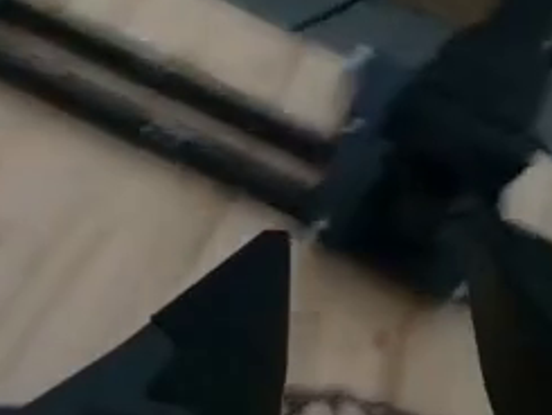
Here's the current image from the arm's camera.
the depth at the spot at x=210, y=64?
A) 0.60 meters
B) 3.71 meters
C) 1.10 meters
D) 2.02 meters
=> A)
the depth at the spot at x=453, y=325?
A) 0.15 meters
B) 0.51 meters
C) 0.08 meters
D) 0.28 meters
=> B)
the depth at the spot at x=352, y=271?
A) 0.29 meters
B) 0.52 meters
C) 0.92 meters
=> B)
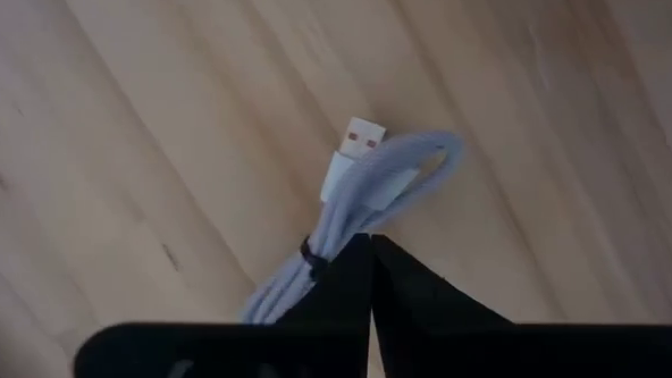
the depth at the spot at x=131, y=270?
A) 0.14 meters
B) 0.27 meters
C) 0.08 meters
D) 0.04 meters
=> A)
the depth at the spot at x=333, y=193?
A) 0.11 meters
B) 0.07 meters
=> A)
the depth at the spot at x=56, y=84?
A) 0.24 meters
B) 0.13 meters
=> B)
